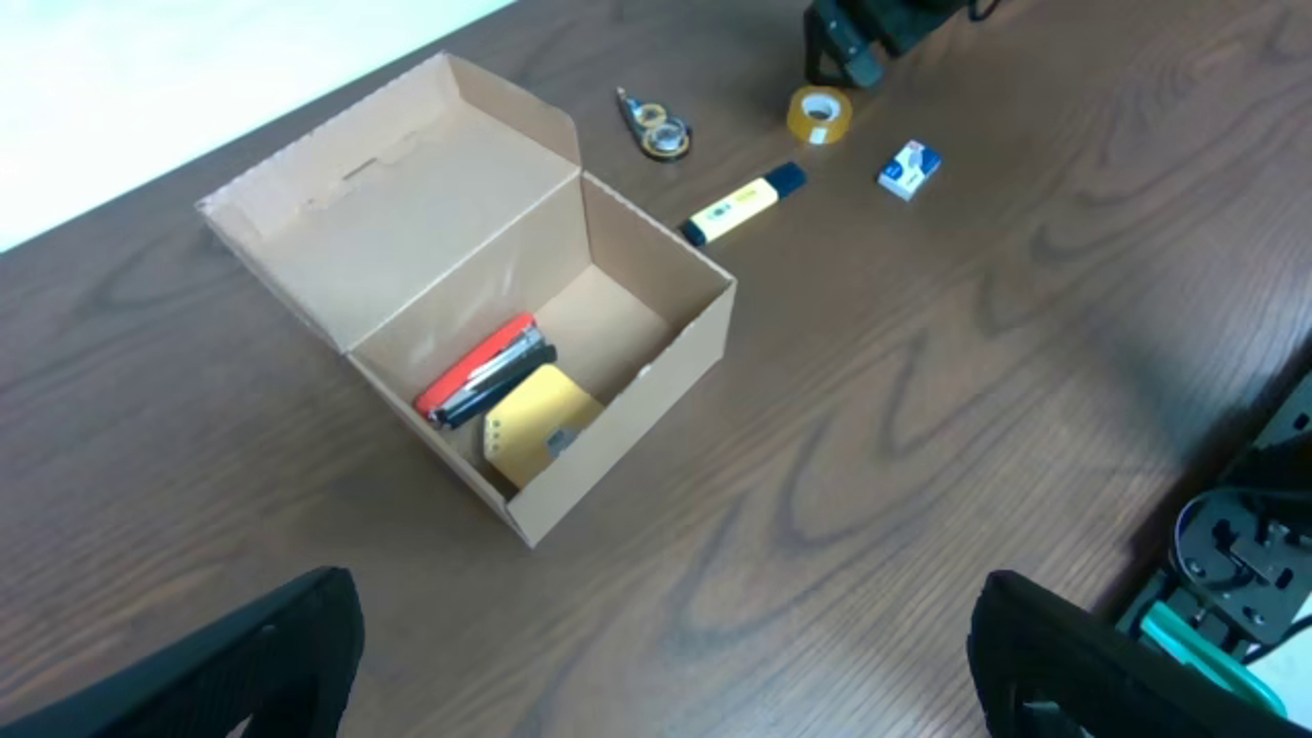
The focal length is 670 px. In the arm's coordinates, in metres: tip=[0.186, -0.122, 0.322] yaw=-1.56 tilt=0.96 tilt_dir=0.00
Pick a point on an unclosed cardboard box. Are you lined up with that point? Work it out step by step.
Unclosed cardboard box: pixel (425, 224)
Spot straight below the gripper: (648, 702)
Error right in the picture ≈ -0.150 m
Error up in the picture ≈ 0.274 m
Picture right, in the arm's axes = (cos(yaw), sin(yaw)) = (cos(-1.56), sin(-1.56)) = (0.011, -1.000)
Picture up, in the arm's axes = (-sin(yaw), cos(yaw)) = (1.000, 0.011)
Move = error right × picture right + error up × picture up = -0.150 × (0.011, -1.000) + 0.274 × (1.000, 0.011) = (0.272, 0.153) m
New position = tip + move = (0.186, -0.122) + (0.272, 0.153) = (0.458, 0.031) m
Length of the move = √(0.272² + 0.153²) = 0.312 m
Lined up (within 0.02 m)? 0.312 ≥ 0.02, so no
